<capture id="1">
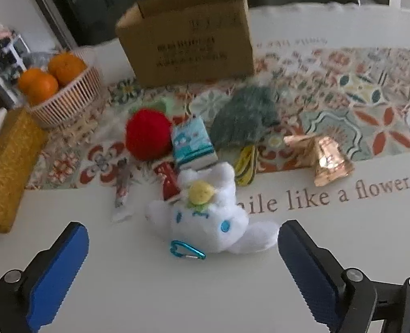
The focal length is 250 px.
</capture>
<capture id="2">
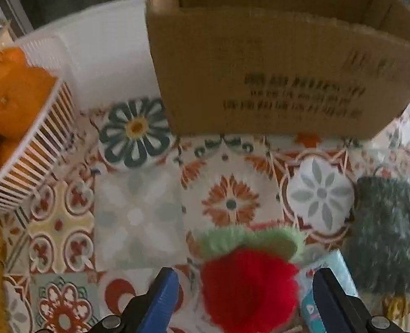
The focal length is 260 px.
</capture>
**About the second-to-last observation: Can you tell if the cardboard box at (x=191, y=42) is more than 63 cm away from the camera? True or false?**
false

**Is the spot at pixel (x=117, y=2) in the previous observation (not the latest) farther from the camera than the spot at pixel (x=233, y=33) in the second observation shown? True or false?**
true

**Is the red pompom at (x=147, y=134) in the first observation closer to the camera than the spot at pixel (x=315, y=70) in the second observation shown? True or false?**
false

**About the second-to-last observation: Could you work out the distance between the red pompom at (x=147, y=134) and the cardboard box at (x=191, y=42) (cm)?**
18.1

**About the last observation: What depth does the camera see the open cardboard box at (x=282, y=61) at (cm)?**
16.5

